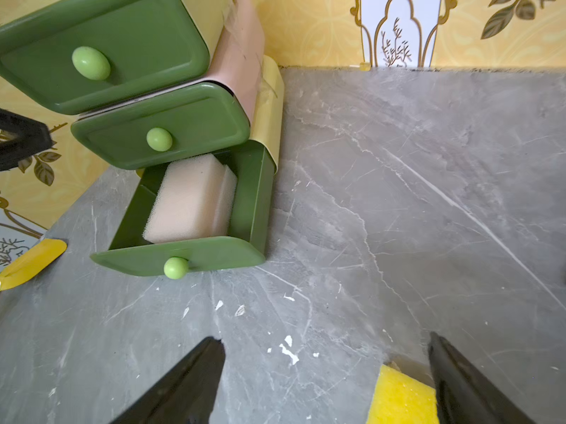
end effector tip to the pale pink sponge near (188, 201) distance: 10.2 inches
gap fingertips the yellow sponge near (401, 399): 5.2 inches
